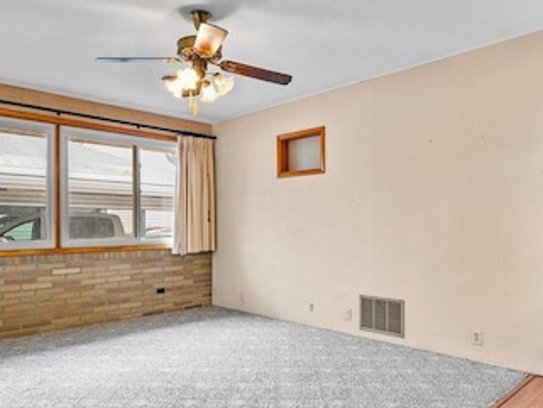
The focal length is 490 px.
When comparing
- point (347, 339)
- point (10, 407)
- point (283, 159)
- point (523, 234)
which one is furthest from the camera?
point (283, 159)

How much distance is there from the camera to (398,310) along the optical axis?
4394mm

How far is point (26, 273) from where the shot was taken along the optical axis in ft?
16.0

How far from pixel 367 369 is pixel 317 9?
2.61 m

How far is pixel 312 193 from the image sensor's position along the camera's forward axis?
5.24m

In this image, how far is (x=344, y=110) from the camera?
4930mm

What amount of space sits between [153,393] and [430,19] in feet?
10.3

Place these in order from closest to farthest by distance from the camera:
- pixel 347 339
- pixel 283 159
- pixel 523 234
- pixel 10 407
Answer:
pixel 10 407 < pixel 523 234 < pixel 347 339 < pixel 283 159

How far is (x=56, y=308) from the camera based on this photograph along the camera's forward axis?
5.06 m

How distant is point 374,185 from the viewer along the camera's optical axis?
4.62m

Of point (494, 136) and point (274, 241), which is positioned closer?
point (494, 136)

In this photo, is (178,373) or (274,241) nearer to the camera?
(178,373)

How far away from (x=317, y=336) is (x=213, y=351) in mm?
1087

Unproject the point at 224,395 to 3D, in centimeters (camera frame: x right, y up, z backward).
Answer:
(-31, -126, -316)

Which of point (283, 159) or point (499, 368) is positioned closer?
point (499, 368)

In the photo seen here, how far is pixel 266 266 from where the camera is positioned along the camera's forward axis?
5752mm

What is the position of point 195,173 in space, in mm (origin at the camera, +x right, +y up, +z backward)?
(-952, 371, -6180)

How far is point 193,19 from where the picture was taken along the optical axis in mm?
3294

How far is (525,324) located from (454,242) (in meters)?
0.81

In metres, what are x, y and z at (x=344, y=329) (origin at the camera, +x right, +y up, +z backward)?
(0.74, -1.27, -4.87)

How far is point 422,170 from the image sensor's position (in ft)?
13.9

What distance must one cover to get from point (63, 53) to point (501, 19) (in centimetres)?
335

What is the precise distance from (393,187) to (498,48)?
1387 millimetres
